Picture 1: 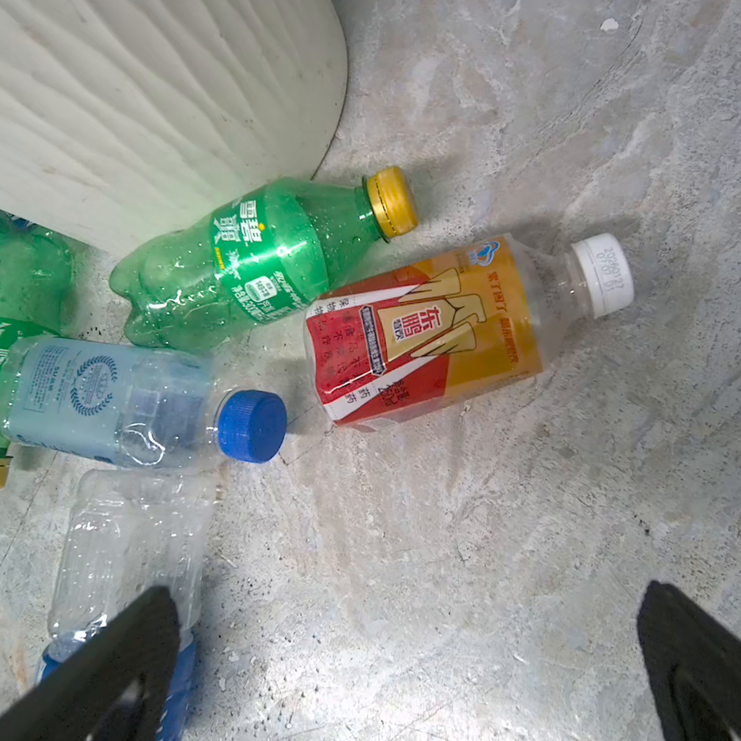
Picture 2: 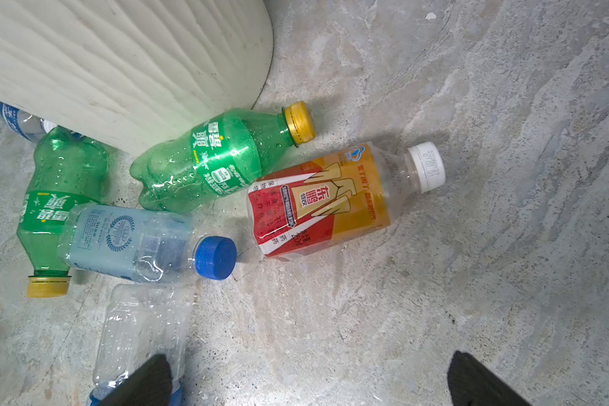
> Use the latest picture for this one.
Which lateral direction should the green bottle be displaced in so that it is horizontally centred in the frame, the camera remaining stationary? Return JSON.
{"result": "right"}
